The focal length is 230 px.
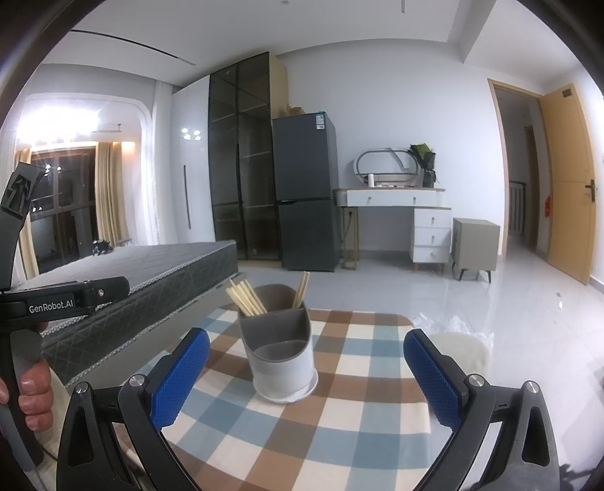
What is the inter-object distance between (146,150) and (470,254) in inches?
141.75

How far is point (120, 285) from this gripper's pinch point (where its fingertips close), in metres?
0.15

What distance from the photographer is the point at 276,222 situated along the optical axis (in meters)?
2.16

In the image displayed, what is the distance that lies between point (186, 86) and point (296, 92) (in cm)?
158.8

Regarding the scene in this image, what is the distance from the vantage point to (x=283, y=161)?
1.84m

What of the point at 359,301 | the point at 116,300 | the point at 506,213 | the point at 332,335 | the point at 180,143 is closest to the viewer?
the point at 116,300

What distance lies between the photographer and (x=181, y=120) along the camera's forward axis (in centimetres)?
214.5

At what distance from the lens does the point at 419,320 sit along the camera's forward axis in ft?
3.69

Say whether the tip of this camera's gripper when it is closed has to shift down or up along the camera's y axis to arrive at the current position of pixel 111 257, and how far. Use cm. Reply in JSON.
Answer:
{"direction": "up", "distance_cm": 8.0}

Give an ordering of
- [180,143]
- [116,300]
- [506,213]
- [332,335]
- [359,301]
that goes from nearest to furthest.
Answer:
1. [116,300]
2. [332,335]
3. [359,301]
4. [506,213]
5. [180,143]

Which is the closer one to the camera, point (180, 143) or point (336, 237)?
point (336, 237)

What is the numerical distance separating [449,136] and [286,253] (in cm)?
200.2

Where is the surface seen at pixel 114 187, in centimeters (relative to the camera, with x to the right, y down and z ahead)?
(-351.6, -137.4, 297.8)

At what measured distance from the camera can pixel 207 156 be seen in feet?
7.10

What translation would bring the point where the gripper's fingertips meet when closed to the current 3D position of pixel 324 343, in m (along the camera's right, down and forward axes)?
(0.036, 0.145, 0.377)

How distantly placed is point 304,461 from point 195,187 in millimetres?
2675

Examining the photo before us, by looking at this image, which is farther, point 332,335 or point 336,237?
point 336,237

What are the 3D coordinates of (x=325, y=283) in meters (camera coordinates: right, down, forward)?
(0.136, 0.164, 1.803)

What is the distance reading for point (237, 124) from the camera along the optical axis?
1.97 m

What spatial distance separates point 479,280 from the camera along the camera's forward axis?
1.55m

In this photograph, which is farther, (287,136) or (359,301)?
(287,136)

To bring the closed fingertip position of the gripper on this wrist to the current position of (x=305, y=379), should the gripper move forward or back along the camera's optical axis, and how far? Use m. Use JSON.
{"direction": "forward", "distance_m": 0.208}

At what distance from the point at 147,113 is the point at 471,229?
12.116 ft

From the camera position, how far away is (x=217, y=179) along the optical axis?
219.8 centimetres

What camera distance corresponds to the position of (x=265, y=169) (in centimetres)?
202.7

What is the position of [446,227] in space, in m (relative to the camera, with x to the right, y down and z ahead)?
(1.157, -0.297, 1.686)

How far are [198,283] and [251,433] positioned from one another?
34.89 inches
